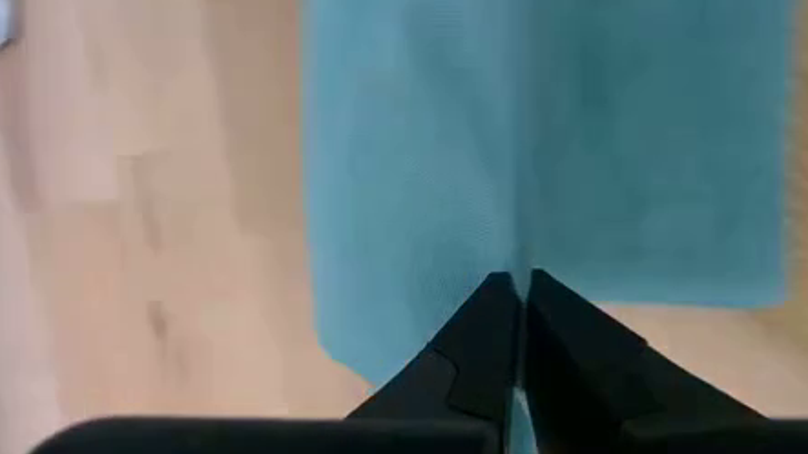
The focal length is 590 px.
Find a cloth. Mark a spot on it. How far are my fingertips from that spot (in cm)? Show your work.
Where the fingertips would meet: at (522, 300), depth ≈ 11.0 cm
Cloth: at (546, 28), depth ≈ 16.1 cm
Ahead = object depth − fingertip depth = 16.1 − 11.0 = 5.1 cm
Right of the fingertips ≈ 1.1 cm
Down from the fingertips ≈ -6.5 cm
Straight-line distance = √(ahead² + right² + down²) = √(5.1² + 1.1² + (-6.5)²) = 8.3 cm
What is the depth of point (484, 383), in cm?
6.4
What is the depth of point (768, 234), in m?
0.161
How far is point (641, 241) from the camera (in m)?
0.168
